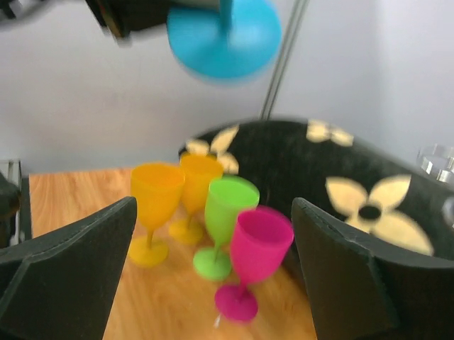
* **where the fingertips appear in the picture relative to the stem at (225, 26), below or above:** below
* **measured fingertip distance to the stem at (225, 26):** 112mm
